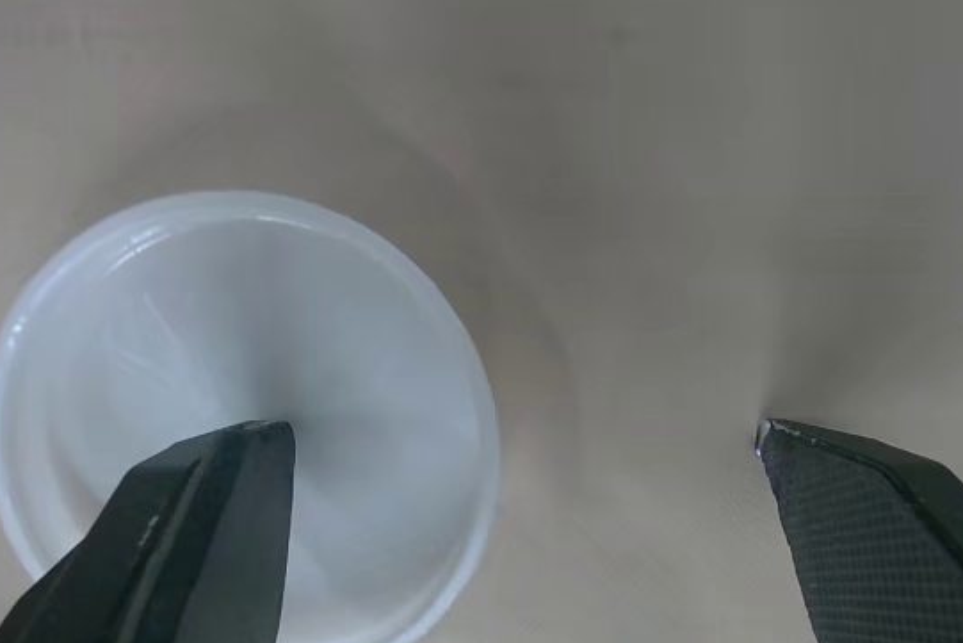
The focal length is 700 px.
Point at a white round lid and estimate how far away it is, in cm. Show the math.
Position in the image: (299, 360)
Edges: (12, 308), (485, 548)
Apparent size = sqrt((485 - 12)**2 + (548 - 308)**2) = 530 px
Real size ~ 7.4 cm
Depth = focal length * real size / apparent size = 700 * 7.4 / 530 = 9.8 cm
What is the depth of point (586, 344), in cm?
10.0
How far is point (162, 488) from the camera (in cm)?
6.8
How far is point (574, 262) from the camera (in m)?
0.10
